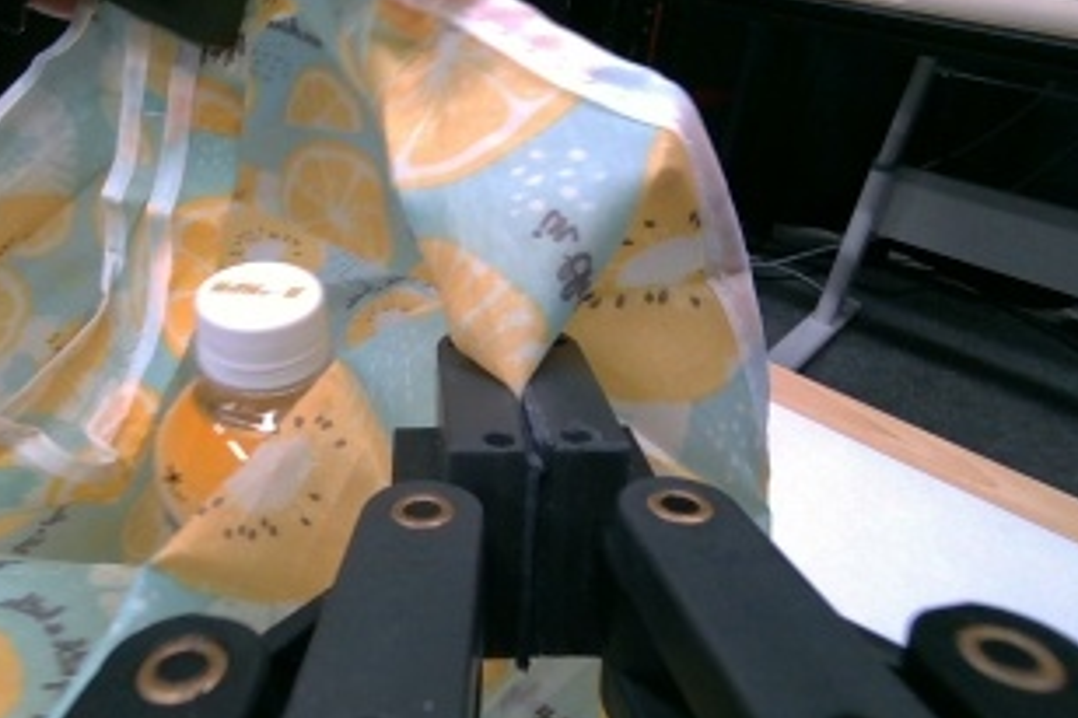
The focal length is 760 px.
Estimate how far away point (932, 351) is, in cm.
163.7
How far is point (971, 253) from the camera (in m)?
1.452
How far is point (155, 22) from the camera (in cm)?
20.4
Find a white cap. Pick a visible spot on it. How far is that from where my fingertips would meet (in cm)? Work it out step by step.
Where the fingertips would meet: pixel (496, 373), depth ≈ 11.2 cm
White cap: pixel (264, 348), depth ≈ 16.5 cm
Ahead = object depth - fingertip depth = 16.5 - 11.2 = 5.3 cm
Right of the fingertips ≈ -4.6 cm
Down from the fingertips ≈ -0.2 cm
Distance = sqrt(ahead^2 + right^2 + down^2) = sqrt(5.3^2 + (-4.6)^2 + (-0.2)^2) = 7.0 cm
